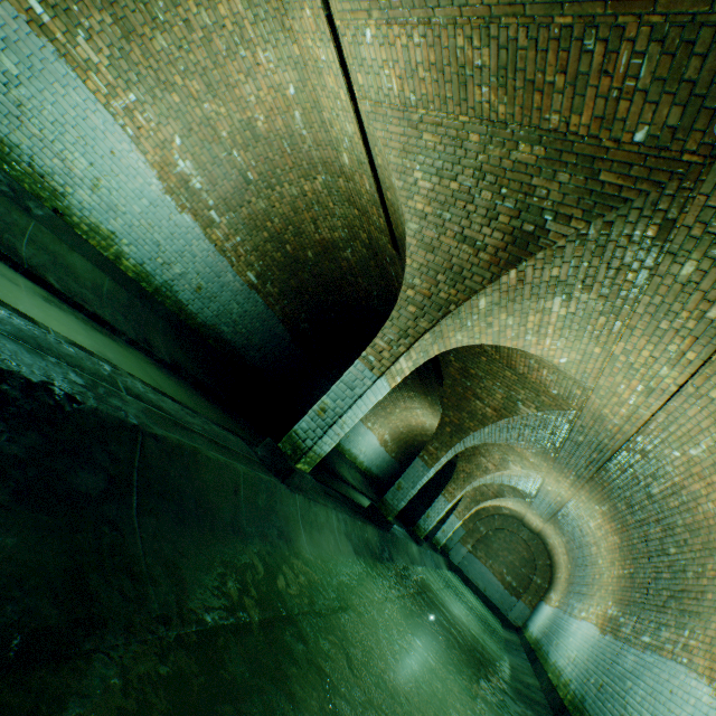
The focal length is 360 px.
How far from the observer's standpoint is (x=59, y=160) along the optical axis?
534 cm

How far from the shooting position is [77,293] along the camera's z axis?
17.6 ft

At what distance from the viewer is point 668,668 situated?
4828mm

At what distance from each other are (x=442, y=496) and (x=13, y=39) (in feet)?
47.7

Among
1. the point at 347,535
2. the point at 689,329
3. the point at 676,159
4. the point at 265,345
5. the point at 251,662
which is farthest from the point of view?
the point at 265,345

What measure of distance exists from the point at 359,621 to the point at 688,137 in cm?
565

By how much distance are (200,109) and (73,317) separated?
3949 mm

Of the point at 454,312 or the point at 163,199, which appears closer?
the point at 454,312

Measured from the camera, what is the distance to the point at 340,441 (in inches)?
618

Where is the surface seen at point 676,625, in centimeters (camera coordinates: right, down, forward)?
(469, 395, 527)

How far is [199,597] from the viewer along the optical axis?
7.16 feet

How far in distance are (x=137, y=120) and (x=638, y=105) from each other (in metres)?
6.59

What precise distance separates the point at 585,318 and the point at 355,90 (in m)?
4.40

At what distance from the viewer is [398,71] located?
13.7ft

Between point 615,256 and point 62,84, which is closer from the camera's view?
point 615,256

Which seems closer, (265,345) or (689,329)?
(689,329)

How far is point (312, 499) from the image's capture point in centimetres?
505

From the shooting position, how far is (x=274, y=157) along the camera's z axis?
6758 millimetres

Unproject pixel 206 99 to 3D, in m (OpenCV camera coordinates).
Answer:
(-2.49, -4.25, 5.87)

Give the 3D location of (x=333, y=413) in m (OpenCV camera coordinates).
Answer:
(-0.32, 0.74, 4.77)

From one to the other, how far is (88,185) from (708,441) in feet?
31.8

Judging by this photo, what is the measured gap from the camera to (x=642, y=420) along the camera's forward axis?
5465mm

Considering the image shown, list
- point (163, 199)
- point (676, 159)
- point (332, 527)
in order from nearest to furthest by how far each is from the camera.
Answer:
1. point (676, 159)
2. point (332, 527)
3. point (163, 199)
